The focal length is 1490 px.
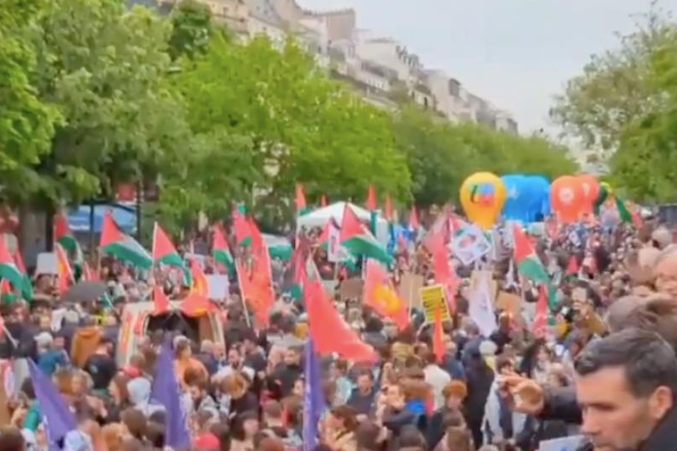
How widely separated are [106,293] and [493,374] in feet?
36.7

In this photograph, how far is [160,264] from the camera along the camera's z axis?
23698 mm

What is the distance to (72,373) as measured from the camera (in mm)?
11704

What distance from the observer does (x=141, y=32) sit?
40.3 metres

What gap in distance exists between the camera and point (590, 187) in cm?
5645

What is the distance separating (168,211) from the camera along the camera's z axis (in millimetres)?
42808

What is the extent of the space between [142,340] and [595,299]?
7.47 meters

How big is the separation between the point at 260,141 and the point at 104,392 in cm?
3964

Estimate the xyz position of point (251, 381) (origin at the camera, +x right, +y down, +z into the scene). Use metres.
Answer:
(-0.77, 1.38, 13.15)

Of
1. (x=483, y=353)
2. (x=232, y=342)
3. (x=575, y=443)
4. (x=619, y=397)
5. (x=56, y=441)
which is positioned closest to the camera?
(x=619, y=397)

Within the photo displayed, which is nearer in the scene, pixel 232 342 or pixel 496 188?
pixel 232 342

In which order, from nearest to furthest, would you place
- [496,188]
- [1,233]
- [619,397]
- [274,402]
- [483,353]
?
[619,397] → [274,402] → [483,353] → [1,233] → [496,188]

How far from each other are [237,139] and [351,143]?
31.0 feet

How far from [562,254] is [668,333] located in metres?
30.5

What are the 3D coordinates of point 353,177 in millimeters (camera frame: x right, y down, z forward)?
(570, -1792, 55652)

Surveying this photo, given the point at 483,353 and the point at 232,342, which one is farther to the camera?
the point at 232,342

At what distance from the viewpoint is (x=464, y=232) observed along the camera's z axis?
27.5 metres

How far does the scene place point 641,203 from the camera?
7731cm

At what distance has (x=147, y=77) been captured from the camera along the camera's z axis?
127 feet

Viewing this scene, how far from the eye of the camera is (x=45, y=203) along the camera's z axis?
37.8 metres

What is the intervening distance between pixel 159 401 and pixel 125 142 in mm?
27523

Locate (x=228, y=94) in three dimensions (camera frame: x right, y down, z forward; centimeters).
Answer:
(-389, -462, 5236)

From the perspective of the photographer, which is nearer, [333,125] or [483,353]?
[483,353]
